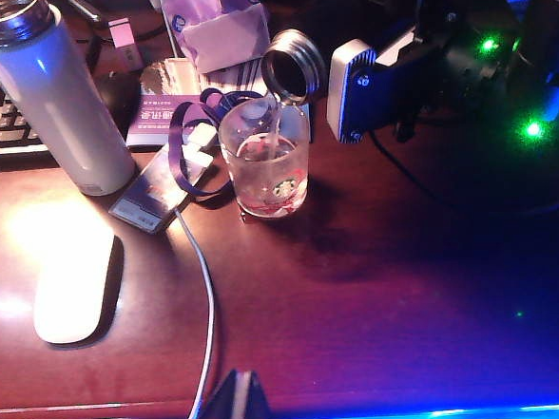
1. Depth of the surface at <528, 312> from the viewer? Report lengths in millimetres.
Around 362 millimetres
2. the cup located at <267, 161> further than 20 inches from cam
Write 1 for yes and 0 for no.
0
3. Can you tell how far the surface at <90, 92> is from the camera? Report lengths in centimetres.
Around 36.5 centimetres
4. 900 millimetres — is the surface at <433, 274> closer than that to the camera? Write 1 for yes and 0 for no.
1
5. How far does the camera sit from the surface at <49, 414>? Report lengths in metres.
Around 0.337 metres
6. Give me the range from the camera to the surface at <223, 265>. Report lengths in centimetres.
Around 39.9 centimetres
